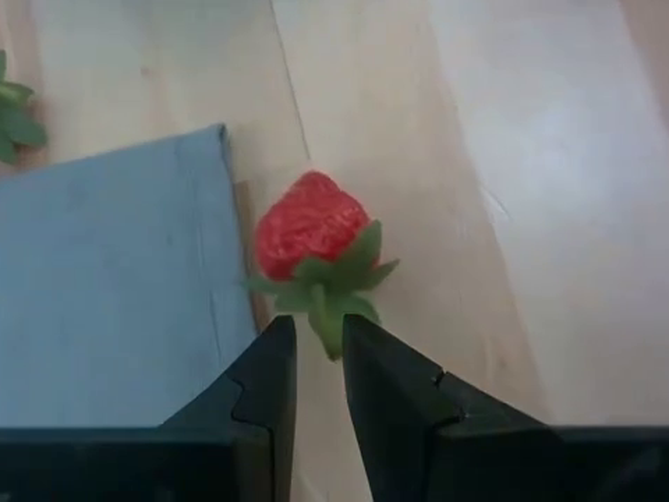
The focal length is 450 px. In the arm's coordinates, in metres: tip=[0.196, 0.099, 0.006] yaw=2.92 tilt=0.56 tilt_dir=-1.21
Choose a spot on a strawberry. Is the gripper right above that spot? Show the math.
Strawberry: at (311, 222)
Spot straight below the gripper: (319, 329)
Error right in the image ≈ 0.001 m
Error up in the image ≈ 0.025 m
Image right, in the arm's axes = (cos(yaw), sin(yaw)) = (cos(2.92), sin(2.92)) = (-0.976, 0.220)
Image up, in the arm's axes = (-sin(yaw), cos(yaw)) = (-0.220, -0.976)
Move = error right · image right + error up · image up = 0.001 · (-0.976, 0.220) + 0.025 · (-0.220, -0.976) = (-0.006, -0.024) m
Target = tip + move = (0.196, 0.099) + (-0.006, -0.024) = (0.190, 0.075) m
Distance to move = √((-0.006)² + (-0.024)²) = 0.025 m
Lined up (within 0.02 m)? 0.025 ≥ 0.02, so no
